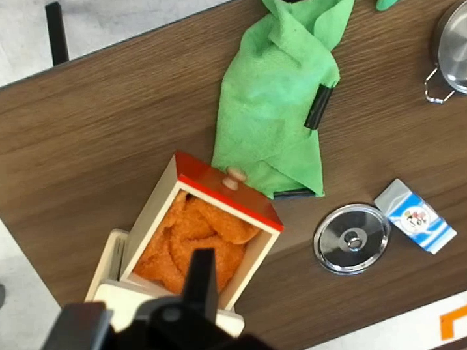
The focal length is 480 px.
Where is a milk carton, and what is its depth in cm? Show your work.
Location: (416, 216)
Edge pixels: (402, 232), (428, 204)
Size in the image = √((428 - 402)² + (232 - 204)²) = 38 px
Physical size ≈ 4.5 cm
Distance = focal length · physical size / size in the image = 480 · 4.5 / 38 = 56.8 cm
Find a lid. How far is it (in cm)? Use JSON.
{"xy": [351, 238], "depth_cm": 60.4}
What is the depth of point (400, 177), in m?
0.573
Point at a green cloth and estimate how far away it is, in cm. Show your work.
Location: (276, 100)
Edge pixels: (225, 74), (332, 90)
Size in the image = √((332 - 225)² + (90 - 74)²) = 108 px
Physical size ≈ 11.4 cm
Distance = focal length · physical size / size in the image = 480 · 11.4 / 108 = 50.7 cm
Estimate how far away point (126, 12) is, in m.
1.057
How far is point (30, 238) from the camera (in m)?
0.539
